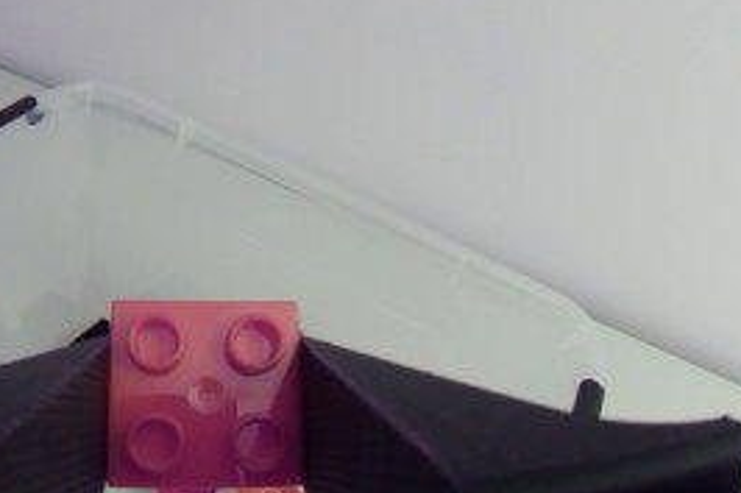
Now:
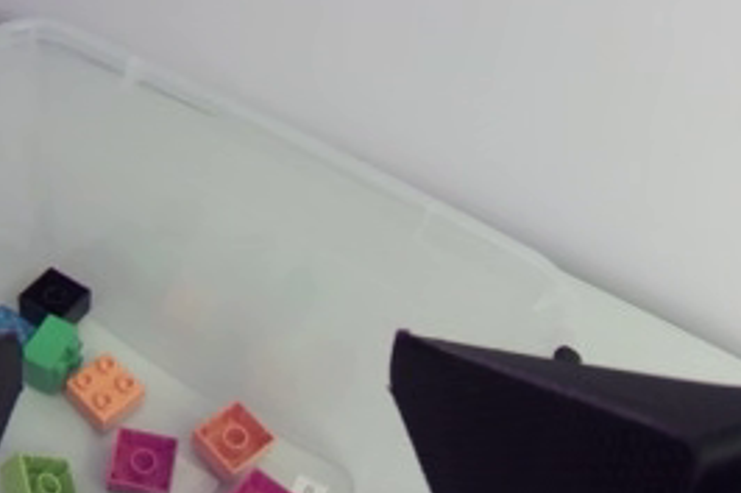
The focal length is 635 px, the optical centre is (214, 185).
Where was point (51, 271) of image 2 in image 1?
[103, 321]
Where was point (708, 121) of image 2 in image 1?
[726, 166]
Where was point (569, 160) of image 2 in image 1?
[594, 210]
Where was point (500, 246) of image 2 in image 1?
[526, 291]
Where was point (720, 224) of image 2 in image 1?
[740, 265]
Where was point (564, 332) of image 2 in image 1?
[587, 369]
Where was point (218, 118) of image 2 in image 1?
[266, 177]
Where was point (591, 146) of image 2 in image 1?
[615, 195]
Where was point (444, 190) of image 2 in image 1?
[474, 243]
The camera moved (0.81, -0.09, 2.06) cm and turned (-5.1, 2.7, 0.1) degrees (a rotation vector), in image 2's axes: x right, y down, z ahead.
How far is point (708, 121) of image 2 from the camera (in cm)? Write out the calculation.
In image 1: (726, 166)
Lens distortion: too large to triangulate
Depth by eye ≈ 35.2 cm
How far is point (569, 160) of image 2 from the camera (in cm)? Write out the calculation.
In image 1: (594, 210)
Lens distortion: too large to triangulate
Depth by eye ≈ 42.8 cm
